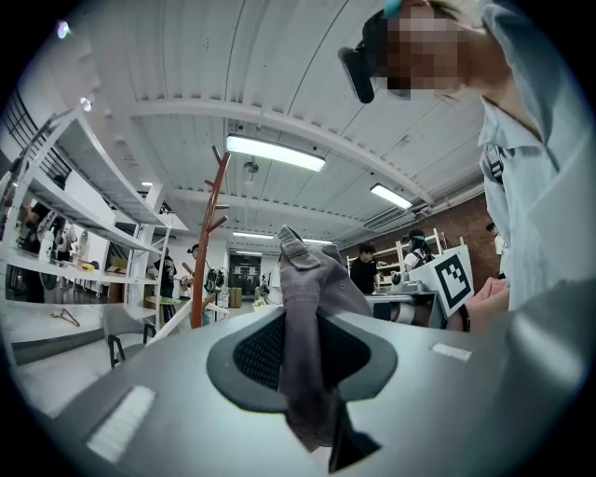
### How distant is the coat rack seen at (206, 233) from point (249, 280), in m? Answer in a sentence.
The estimated distance from the coat rack seen at (206, 233) to point (249, 280) is 5.307m.

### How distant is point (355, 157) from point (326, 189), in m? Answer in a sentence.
The estimated distance from point (355, 157) to point (326, 189) is 1.088m.

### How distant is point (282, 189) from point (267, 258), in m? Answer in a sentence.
The estimated distance from point (282, 189) to point (267, 258) is 3.476m.

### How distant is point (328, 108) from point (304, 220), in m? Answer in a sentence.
The estimated distance from point (328, 108) to point (304, 220) is 3.004m.

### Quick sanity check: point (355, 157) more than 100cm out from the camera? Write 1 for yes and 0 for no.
1

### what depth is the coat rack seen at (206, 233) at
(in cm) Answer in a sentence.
The coat rack seen at (206, 233) has a depth from the camera of 47.5cm.

